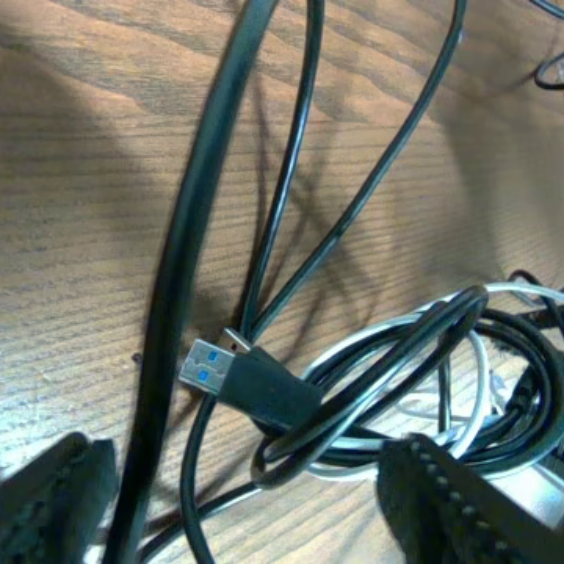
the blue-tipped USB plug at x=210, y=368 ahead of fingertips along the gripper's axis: 0.030 m
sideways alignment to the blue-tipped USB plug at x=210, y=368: Left by 0.008 m
